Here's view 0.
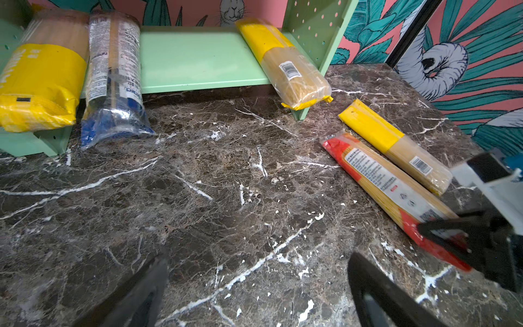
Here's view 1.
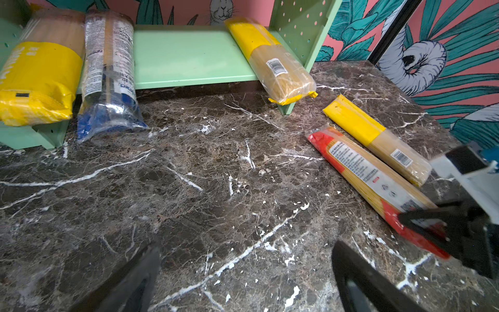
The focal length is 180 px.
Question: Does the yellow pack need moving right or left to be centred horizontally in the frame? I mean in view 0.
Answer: right

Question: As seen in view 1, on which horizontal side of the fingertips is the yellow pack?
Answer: left

